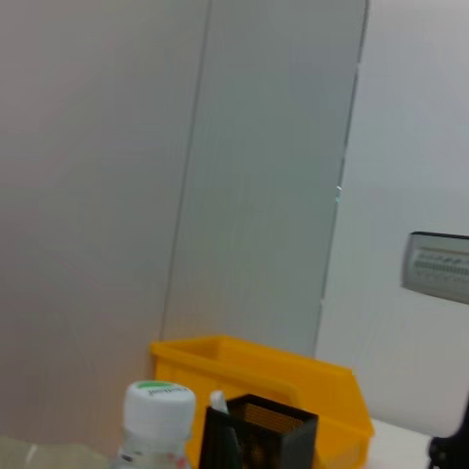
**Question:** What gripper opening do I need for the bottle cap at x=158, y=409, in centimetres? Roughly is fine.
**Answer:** 3 cm.

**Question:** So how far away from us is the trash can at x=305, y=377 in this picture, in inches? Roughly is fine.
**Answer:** 28 in.

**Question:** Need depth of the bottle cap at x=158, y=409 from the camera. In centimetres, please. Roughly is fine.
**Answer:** 26 cm.

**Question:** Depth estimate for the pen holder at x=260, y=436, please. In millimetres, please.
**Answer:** 469 mm.

